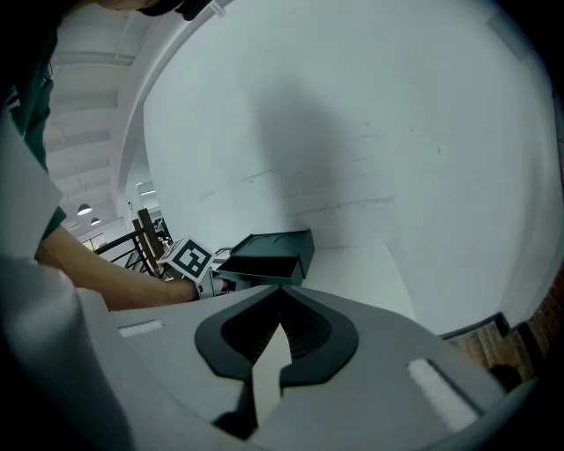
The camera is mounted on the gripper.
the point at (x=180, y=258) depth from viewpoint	18.7 cm
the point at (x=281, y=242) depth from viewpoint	40.9 cm
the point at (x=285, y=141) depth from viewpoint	36.5 cm
